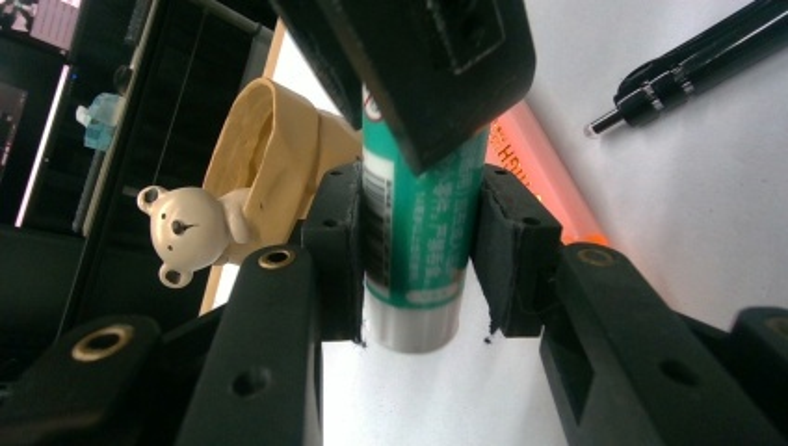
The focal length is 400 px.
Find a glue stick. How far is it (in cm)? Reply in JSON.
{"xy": [419, 207], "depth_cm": 8.0}
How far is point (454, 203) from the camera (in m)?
0.08
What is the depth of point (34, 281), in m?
1.31
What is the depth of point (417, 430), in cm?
16.0
